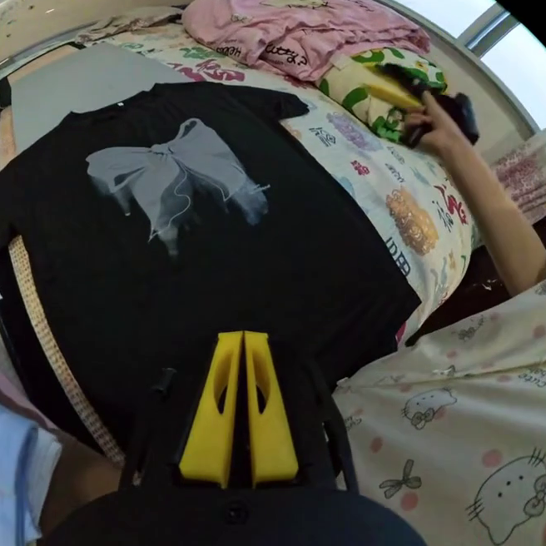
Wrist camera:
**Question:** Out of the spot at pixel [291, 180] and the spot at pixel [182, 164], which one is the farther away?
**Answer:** The spot at pixel [291, 180] is the farther one.

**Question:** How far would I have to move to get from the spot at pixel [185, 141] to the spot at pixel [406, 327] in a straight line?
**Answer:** That's roughly 25.1 inches.

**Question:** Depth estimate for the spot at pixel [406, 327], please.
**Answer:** I'd estimate 19.4 inches.

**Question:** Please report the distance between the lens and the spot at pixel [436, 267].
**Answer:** It's 25.4 inches away.

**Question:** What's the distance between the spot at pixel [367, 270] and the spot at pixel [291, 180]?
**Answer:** Just about 9.7 inches.

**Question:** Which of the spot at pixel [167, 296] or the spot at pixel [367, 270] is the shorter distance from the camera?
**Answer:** The spot at pixel [167, 296] is closer to the camera.

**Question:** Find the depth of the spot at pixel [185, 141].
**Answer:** The camera is 18.2 inches from the spot at pixel [185, 141].

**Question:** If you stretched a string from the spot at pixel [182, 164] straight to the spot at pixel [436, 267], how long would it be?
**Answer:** Roughly 28.7 inches in a straight line.

